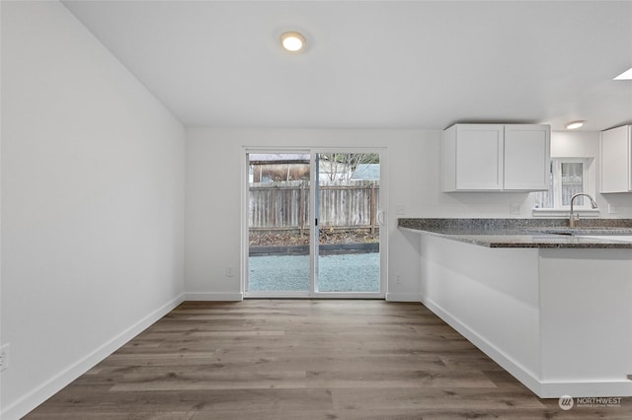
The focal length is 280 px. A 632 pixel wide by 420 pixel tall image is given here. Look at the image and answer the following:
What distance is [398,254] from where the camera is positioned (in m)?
3.45

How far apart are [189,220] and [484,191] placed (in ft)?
11.3

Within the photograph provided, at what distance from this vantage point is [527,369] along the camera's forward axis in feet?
5.65

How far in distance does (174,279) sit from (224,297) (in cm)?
61

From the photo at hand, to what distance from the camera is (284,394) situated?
1.63 meters

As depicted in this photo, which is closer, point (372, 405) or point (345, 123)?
point (372, 405)

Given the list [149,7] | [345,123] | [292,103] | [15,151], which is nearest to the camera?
[15,151]

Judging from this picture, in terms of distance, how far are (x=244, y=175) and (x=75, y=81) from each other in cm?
189

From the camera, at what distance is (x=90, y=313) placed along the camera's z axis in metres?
1.87

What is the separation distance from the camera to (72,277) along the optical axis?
1720mm

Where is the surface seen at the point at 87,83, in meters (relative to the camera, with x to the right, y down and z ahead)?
(-1.47, -0.82, 1.83)

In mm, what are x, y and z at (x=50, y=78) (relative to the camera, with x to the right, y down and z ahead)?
(-1458, -725, 1561)

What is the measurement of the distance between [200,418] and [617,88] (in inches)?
158

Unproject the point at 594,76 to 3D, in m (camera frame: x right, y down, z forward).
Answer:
(2.26, -1.09, 2.30)

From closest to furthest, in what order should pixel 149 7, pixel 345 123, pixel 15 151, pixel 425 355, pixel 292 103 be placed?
1. pixel 15 151
2. pixel 149 7
3. pixel 425 355
4. pixel 292 103
5. pixel 345 123

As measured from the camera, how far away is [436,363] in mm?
1978

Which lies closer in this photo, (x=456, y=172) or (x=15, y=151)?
(x=15, y=151)

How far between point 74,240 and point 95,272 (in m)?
0.30

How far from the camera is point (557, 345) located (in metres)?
1.62

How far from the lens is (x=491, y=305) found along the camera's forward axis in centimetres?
209

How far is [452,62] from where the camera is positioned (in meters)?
2.14

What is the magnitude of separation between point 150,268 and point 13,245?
133cm
